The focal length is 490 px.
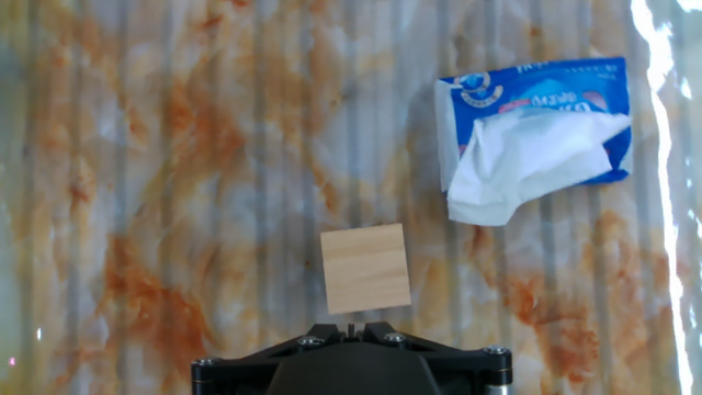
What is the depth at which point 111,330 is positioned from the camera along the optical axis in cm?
41.7

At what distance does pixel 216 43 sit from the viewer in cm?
43.4

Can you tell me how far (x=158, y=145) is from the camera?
428mm

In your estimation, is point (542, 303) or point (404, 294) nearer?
point (404, 294)

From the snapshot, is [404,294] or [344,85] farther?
[344,85]

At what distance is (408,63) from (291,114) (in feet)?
0.36

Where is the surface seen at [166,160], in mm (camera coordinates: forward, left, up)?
(427, 163, 38)

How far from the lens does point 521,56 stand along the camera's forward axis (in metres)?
0.43

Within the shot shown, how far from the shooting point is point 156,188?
0.42 metres

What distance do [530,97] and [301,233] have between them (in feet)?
0.69

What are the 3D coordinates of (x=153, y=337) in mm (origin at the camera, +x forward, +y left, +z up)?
(416, 169, -111)

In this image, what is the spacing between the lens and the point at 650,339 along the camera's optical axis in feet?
1.34

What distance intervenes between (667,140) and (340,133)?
0.909ft

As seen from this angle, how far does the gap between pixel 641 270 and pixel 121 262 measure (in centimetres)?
43.6

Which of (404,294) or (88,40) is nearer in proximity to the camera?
(404,294)

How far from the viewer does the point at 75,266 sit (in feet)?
1.38

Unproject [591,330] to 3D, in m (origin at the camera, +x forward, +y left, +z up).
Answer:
(0.410, -0.195, -0.104)

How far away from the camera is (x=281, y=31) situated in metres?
0.43

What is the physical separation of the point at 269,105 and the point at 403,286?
19.5 centimetres

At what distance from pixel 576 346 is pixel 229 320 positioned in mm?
288

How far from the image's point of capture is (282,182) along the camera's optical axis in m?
0.42
